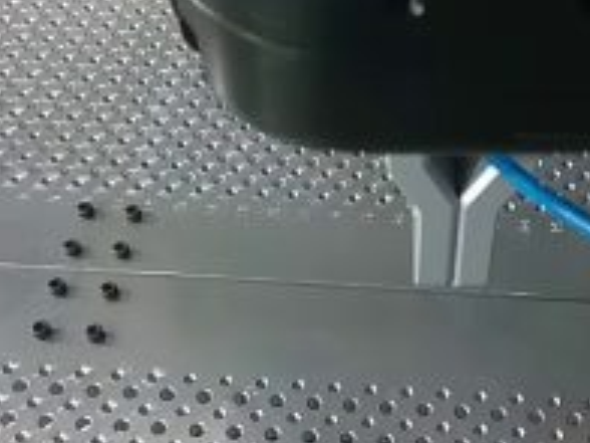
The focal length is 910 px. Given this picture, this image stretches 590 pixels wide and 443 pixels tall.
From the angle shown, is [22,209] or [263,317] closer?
[263,317]

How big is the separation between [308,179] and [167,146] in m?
0.10

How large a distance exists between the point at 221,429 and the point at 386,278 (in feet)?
0.44

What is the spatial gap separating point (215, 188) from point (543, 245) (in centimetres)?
21.3

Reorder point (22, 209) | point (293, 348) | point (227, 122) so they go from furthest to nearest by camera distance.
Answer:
point (227, 122) > point (22, 209) > point (293, 348)

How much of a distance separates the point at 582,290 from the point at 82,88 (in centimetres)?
37.5

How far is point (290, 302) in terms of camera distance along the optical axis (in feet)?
1.76

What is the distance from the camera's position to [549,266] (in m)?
0.54

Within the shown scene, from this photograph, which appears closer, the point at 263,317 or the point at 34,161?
the point at 263,317

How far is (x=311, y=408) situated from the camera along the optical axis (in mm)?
493

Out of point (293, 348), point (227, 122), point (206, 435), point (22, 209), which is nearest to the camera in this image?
point (206, 435)

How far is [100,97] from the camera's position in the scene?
2.173 feet

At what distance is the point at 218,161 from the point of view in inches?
24.27

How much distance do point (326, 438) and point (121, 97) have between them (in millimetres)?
303

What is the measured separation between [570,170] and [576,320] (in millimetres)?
120

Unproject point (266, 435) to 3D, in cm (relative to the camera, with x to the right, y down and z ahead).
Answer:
(-1.5, 11.3, 48.4)

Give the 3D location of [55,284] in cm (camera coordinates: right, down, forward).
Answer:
(-14.0, 3.7, 55.5)

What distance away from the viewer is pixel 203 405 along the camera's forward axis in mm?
498

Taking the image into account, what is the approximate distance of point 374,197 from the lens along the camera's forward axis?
58.7cm

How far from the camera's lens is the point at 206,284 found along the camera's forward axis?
55.0 cm

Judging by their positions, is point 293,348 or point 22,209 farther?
point 22,209

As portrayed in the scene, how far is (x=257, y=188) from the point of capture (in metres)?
0.60

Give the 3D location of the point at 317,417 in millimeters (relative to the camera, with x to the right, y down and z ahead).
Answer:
(12, 105, 489)
